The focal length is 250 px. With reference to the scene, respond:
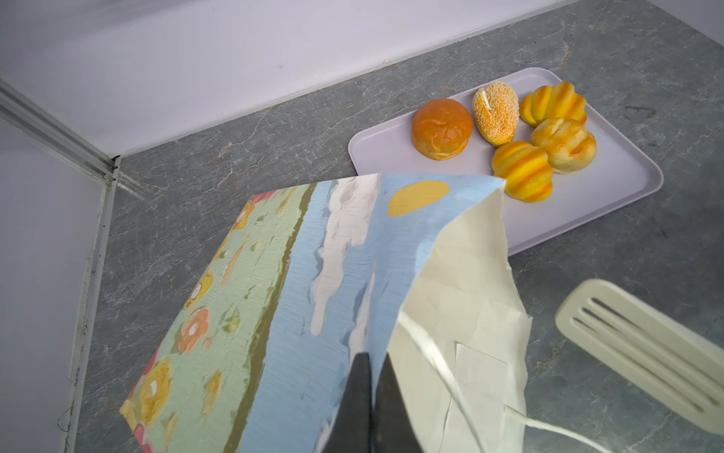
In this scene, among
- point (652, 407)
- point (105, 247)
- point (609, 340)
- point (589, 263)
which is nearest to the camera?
point (609, 340)

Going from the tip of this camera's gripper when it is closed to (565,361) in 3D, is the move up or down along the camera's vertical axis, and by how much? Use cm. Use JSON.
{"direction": "down", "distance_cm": 9.0}

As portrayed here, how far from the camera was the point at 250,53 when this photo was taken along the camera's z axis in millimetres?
456

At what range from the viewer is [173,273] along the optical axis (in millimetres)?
374

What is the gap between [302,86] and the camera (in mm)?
519

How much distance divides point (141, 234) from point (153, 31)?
0.30m

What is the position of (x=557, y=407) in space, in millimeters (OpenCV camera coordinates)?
(195, 176, 260)

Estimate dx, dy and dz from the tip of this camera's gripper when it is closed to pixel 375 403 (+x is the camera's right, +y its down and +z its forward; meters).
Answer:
(0.003, -0.004, -0.024)

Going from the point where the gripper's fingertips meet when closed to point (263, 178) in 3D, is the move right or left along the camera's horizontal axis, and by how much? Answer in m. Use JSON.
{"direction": "left", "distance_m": 0.174}

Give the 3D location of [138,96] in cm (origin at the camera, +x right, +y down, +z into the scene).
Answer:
(-40.4, -21.0, 44.8)

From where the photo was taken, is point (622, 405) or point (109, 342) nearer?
point (622, 405)

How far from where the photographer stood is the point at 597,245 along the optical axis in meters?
0.32

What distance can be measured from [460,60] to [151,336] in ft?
2.20

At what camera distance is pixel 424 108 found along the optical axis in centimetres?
39.7

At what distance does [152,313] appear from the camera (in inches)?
13.84

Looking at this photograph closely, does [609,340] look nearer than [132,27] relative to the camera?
Yes

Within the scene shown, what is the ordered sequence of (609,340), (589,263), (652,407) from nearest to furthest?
(609,340) < (652,407) < (589,263)

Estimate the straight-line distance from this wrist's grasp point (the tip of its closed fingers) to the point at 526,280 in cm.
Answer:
29.8

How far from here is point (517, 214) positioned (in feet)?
1.15

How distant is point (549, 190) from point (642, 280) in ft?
0.46

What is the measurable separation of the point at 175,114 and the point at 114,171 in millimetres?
161

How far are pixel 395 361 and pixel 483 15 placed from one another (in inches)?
25.99

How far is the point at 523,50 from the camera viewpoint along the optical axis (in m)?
0.50

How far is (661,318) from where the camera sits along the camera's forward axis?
0.462 feet

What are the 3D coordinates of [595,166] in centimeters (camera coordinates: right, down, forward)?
(33.2, -7.7, 36.8)

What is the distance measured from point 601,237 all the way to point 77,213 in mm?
828

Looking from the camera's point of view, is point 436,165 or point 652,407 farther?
point 436,165
